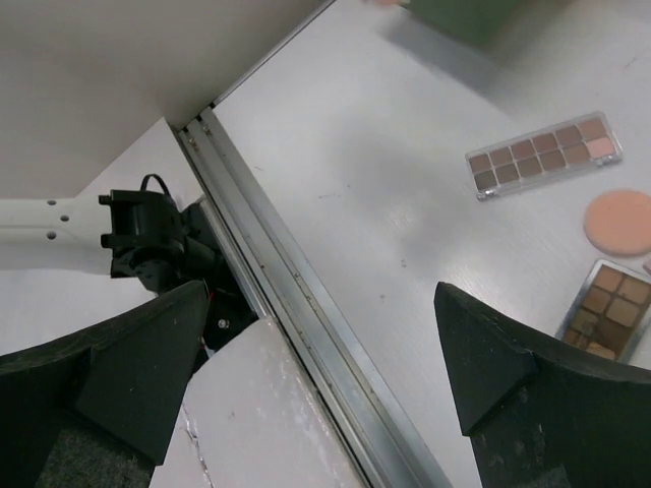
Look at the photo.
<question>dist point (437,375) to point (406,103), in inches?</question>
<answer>12.1in.</answer>
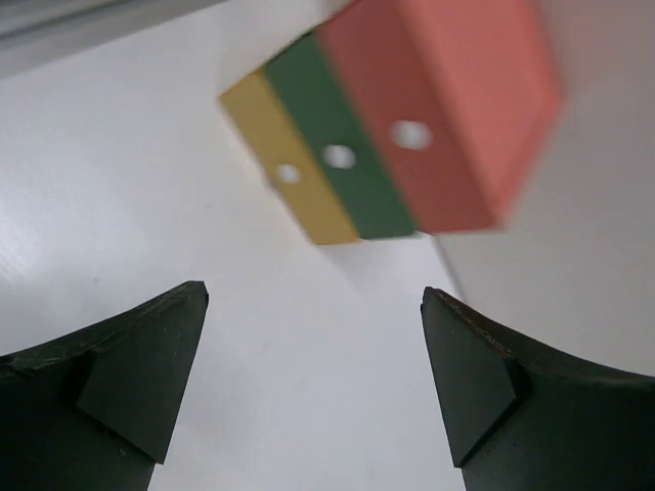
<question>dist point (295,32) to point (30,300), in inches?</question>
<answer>14.5in.</answer>
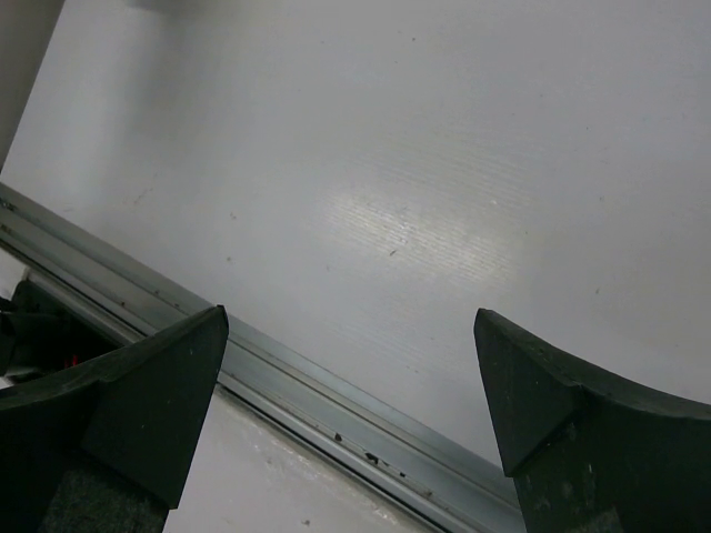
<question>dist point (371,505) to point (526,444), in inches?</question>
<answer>10.3in.</answer>
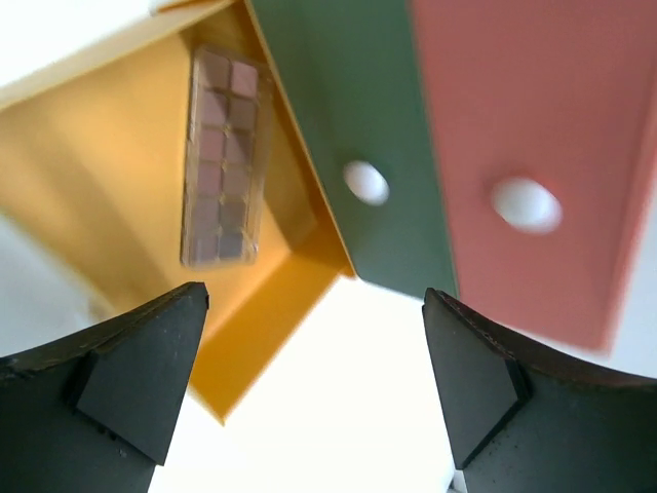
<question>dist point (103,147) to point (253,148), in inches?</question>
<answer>3.6in.</answer>
